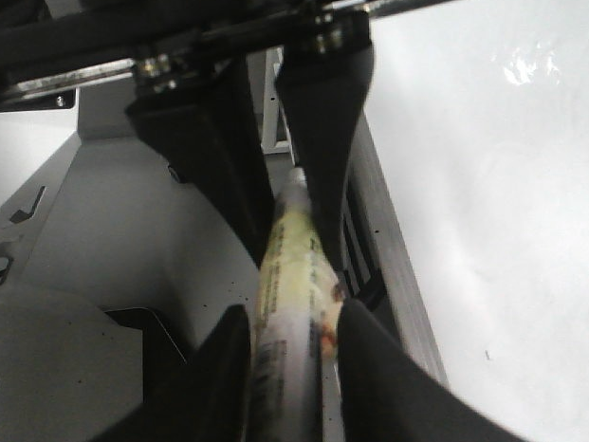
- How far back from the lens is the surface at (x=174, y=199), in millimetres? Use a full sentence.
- The surface at (x=174, y=199) has a depth from the camera of 1226 millimetres.
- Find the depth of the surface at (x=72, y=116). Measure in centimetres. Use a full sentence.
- Seen from the camera, the surface at (x=72, y=116) lies at a depth of 43.9 centimetres.
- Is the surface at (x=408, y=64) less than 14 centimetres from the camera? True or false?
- False.
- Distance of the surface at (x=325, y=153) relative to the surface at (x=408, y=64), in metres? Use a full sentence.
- The segment joining the surface at (x=408, y=64) and the surface at (x=325, y=153) has a length of 0.230 metres.
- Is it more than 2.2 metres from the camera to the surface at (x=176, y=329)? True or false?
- False.
